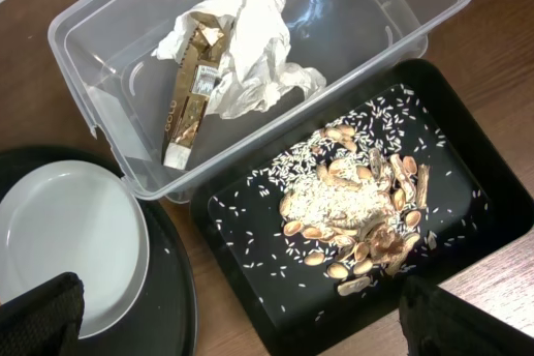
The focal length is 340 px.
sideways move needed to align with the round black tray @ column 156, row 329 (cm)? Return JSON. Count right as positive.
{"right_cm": -8.9}

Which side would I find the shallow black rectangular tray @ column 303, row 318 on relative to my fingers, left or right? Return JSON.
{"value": "right"}

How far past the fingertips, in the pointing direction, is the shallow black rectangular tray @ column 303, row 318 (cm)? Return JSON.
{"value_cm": 17.3}

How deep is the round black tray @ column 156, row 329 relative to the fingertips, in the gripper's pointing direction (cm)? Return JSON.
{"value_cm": 17.8}

